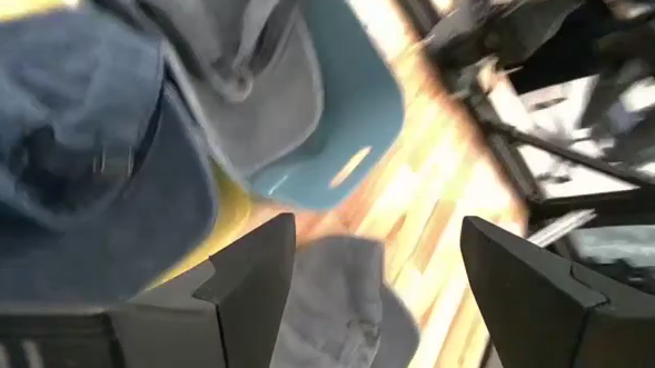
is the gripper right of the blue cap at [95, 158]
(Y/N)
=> Y
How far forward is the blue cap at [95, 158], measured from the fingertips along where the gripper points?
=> Around 121 millimetres forward.
